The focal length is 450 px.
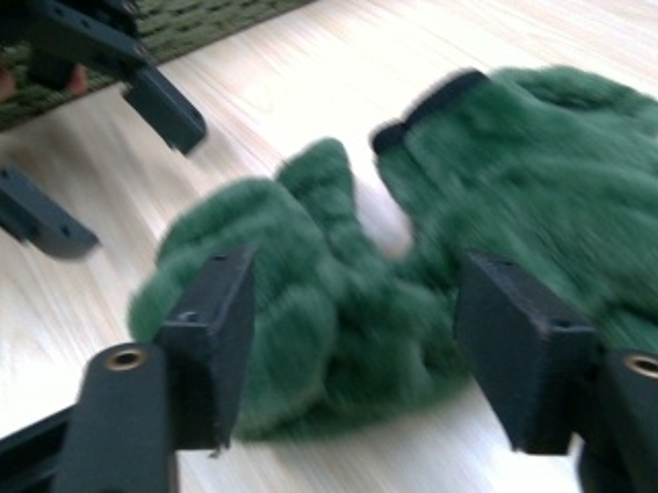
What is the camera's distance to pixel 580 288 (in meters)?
0.126

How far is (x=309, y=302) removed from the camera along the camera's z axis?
0.411 ft

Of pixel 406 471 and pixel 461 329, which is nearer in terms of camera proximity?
pixel 461 329

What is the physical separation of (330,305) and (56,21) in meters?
0.155

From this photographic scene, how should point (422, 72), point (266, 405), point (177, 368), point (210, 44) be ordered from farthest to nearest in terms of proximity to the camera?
point (210, 44) → point (422, 72) → point (266, 405) → point (177, 368)

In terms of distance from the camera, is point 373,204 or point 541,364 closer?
point 541,364

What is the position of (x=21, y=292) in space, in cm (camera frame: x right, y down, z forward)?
(-14.5, 2.2, 20.3)

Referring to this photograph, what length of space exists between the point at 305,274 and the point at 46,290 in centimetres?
14.4

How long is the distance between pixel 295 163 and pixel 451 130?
64 mm

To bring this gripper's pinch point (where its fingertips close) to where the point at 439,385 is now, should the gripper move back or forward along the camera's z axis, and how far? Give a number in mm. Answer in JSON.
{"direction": "forward", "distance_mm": 46}

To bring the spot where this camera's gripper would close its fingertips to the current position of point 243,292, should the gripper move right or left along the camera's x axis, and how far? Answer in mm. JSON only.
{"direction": "left", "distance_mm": 21}

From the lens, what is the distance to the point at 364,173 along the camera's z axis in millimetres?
236

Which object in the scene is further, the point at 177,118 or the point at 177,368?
the point at 177,118

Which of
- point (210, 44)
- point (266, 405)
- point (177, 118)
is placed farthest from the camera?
point (210, 44)

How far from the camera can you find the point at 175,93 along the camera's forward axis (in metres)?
0.204

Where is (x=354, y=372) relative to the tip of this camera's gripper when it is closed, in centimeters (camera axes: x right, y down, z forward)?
(0.4, 3.3, 3.5)

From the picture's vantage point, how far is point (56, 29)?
17.3 cm

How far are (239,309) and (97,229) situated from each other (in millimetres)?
174

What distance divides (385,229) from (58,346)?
0.509 feet

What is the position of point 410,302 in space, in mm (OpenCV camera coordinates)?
(25, 18, 142)

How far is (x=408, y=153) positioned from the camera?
0.576 feet

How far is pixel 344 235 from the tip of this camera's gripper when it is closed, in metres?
0.058

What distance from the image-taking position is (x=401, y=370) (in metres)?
0.147

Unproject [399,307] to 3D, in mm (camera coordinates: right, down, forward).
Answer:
(22, 19, 143)

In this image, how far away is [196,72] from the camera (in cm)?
29.4

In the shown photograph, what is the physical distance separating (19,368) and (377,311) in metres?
0.154

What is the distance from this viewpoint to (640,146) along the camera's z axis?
5.91 inches
